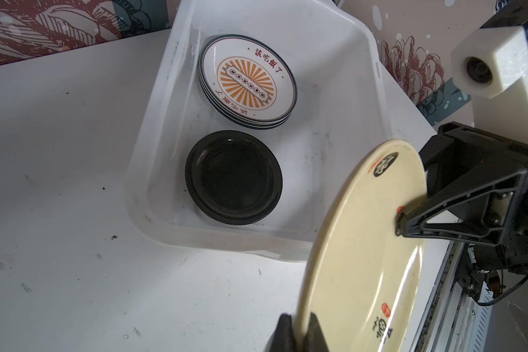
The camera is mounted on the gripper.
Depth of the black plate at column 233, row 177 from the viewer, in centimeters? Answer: 37.9 cm
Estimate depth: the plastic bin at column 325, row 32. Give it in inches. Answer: 17.8 in
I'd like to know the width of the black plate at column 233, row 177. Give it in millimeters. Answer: 149 mm
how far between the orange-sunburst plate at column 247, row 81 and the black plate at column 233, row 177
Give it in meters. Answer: 0.179 m
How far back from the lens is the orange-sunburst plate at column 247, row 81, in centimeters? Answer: 43.8 cm
